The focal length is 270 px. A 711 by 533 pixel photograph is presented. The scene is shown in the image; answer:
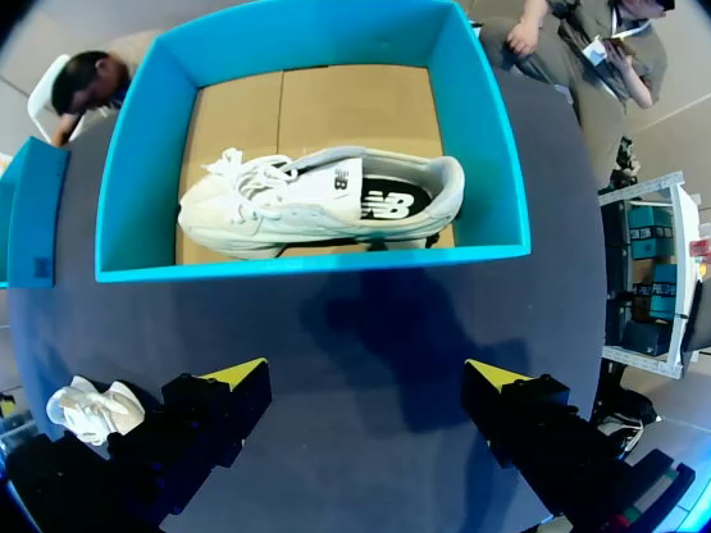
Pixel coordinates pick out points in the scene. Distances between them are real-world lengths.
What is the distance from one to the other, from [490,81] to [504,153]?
7.4 cm

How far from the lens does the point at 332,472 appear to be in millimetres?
297

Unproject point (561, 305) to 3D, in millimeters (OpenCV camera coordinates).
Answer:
(307, 59, 314)

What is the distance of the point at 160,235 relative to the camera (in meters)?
0.27

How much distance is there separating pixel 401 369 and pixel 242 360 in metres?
0.20

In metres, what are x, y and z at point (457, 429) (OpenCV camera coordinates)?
(0.139, 0.226, 0.303)

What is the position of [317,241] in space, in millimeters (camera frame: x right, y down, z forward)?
(-39, -25, 270)

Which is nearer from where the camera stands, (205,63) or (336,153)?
(336,153)

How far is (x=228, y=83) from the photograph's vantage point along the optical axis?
30.3 centimetres

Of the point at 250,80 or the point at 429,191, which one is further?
the point at 250,80

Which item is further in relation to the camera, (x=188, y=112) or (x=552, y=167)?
(x=552, y=167)

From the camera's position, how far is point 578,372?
0.31 metres

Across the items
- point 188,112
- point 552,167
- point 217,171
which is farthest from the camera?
point 552,167

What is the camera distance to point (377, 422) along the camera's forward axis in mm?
301

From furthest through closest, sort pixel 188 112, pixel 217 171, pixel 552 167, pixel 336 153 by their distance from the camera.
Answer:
pixel 552 167 → pixel 188 112 → pixel 217 171 → pixel 336 153

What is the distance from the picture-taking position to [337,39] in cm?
25.5

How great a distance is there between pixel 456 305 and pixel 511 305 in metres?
0.08

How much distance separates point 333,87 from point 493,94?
0.22m

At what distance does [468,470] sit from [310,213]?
1.389 feet

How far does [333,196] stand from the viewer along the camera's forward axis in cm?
20.3

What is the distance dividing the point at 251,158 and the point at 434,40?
28.9 centimetres

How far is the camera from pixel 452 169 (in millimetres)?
186

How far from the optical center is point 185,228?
0.24 metres
